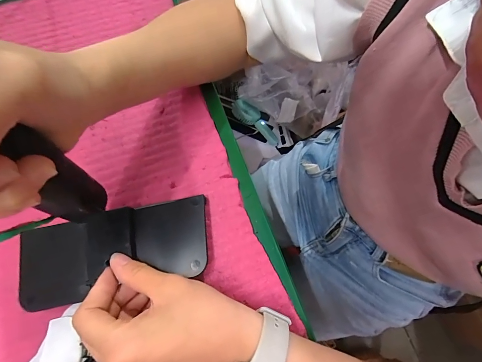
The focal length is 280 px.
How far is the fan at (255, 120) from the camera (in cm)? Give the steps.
Endpoints: (232, 104), (278, 140)
Actual size ≈ 21.1 cm
Size in pixels = sqrt((278 - 232)^2 + (140 - 104)^2) = 58 px
Depth = focal length * actual size / size in pixels = 280 * 21.1 / 58 = 101.9 cm
